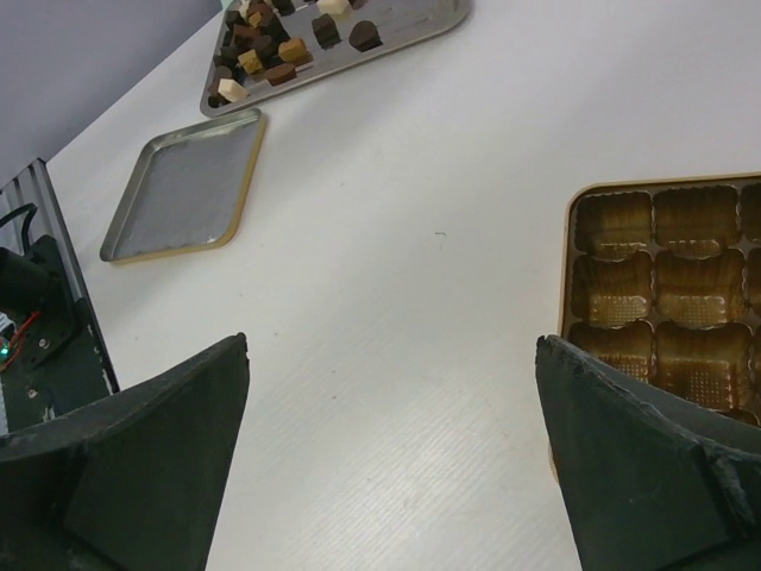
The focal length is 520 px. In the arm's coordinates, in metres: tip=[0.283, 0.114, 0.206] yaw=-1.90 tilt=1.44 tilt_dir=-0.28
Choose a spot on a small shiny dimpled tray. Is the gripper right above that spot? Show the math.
Small shiny dimpled tray: pixel (733, 273)
Spot straight below the gripper: (512, 473)
Gap right in the image ≈ 0.135 m
Gap up in the image ≈ 0.083 m
Image right, in the arm's axes = (cos(yaw), sin(yaw)) = (cos(-1.90), sin(-1.90)) = (-0.323, -0.946)
Image up, in the arm's axes = (-sin(yaw), cos(yaw)) = (0.946, -0.323)
Move = gap right * image right + gap up * image up = 0.135 * (-0.323, -0.946) + 0.083 * (0.946, -0.323) = (0.035, -0.155) m
New position = tip + move = (0.283, 0.114) + (0.035, -0.155) = (0.318, -0.041) m
Length of the move = sqrt(0.035^2 + (-0.155)^2) = 0.159 m
Lined up (within 0.02 m)? 0.159 >= 0.02, so no
